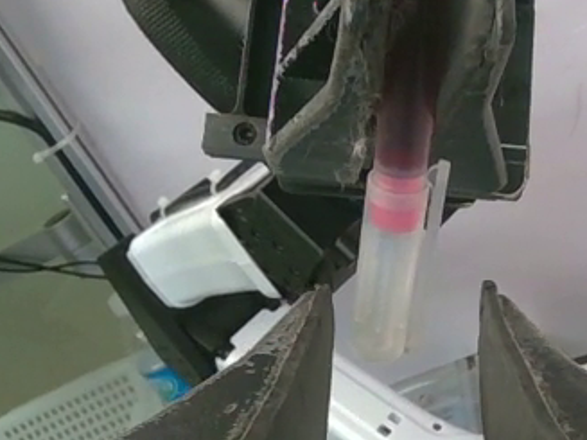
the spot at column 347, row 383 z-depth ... 49.0 cm
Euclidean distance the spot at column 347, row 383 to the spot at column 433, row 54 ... 39.7 cm
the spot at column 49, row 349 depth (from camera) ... 90.0 cm
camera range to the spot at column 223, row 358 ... 53.0 cm
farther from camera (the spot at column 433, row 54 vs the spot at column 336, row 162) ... The spot at column 336, row 162
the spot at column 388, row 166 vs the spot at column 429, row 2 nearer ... The spot at column 429, row 2
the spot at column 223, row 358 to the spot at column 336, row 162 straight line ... 39.6 cm
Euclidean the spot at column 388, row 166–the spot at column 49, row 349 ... 83.0 cm
